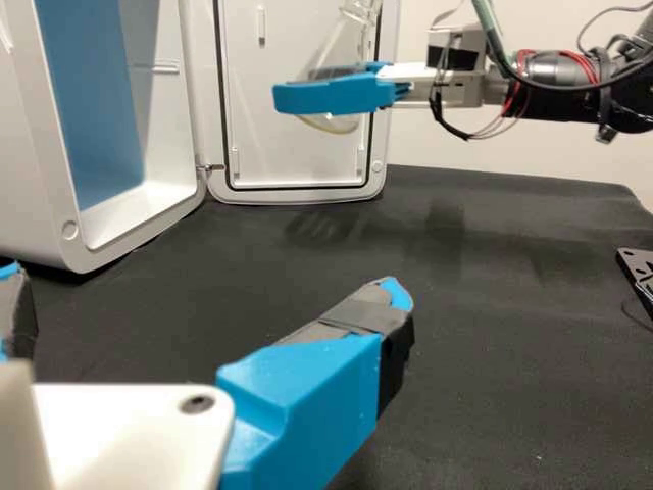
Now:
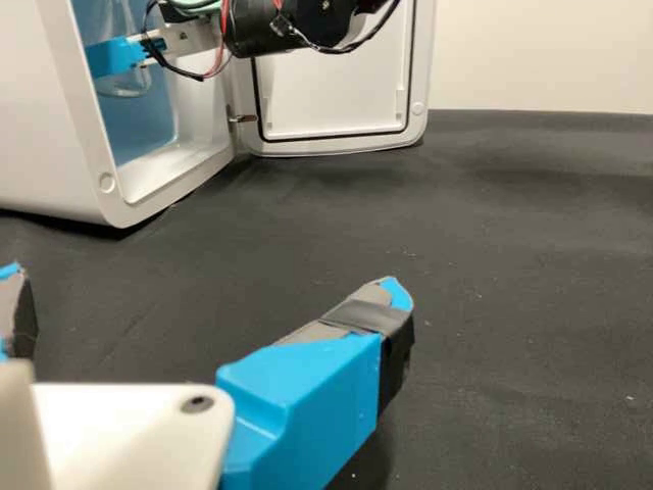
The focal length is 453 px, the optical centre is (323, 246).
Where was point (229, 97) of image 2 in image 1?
[198, 147]
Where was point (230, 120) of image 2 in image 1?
[198, 169]
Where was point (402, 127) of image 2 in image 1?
[362, 182]
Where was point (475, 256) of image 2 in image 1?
[422, 309]
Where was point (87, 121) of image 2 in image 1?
[54, 171]
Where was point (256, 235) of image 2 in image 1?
[216, 283]
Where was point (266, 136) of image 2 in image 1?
[233, 185]
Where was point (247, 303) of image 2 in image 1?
[201, 352]
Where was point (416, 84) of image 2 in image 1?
[376, 143]
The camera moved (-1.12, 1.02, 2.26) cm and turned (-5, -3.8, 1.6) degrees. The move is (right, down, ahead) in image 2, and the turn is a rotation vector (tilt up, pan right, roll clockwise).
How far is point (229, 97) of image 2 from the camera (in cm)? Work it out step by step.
Match in image 1: (198, 147)
Lens distortion: small
With the camera's turn undone = (198, 147) rotated by (5, 3.8, -1.6) degrees = (224, 110)
Parallax in y = 110 - 97 = 13 px
Pixels from centre = 110 - 246 = -136 px
Depth = (focal length * move down - pixels from centre * move ahead) / parallax = (453 * 1.02 - (-136) * 2.26) / 13 = (462.06 - (-307.36)) / 13 = 769.42 / 13 = 59.2 cm
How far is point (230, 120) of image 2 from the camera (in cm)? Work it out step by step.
Match in image 1: (198, 169)
Lens distortion: small
With the camera's turn undone = (198, 169) rotated by (5, 3.8, -1.6) degrees = (225, 132)
Parallax in y = 132 - 120 = 12 px
Pixels from centre = 132 - 246 = -114 px
Depth = (focal length * move down - pixels from centre * move ahead) / parallax = (453 * 1.02 - (-114) * 2.26) / 12 = (462.06 - (-257.64)) / 12 = 719.7 / 12 = 60.0 cm
